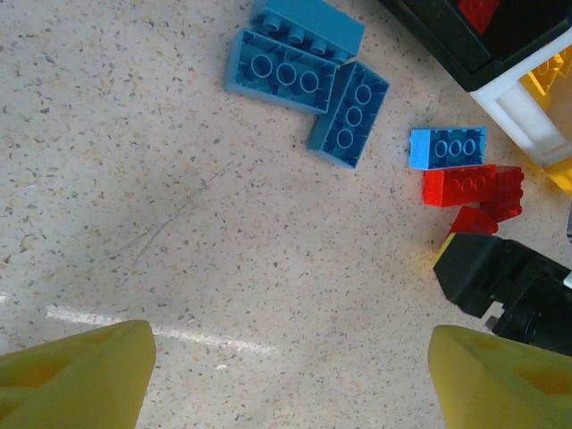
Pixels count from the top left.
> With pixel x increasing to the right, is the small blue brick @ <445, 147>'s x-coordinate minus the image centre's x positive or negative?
Positive.
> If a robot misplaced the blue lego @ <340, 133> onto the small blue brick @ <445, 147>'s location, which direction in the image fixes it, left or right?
Left.
